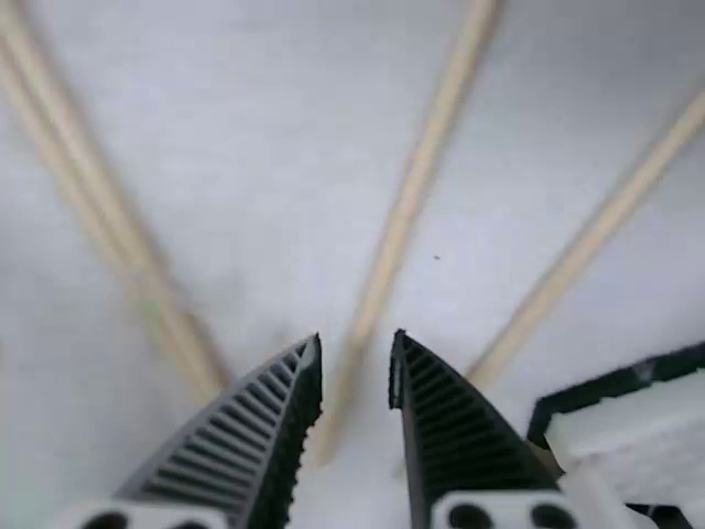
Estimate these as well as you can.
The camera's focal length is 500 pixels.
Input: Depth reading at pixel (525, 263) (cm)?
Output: 13.9
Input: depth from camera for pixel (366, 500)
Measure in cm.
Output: 17.9
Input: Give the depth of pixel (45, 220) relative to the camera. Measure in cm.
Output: 13.2
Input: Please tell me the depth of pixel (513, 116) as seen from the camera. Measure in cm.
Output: 12.2
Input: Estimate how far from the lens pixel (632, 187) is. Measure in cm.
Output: 13.0
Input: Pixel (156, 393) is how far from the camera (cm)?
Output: 15.7
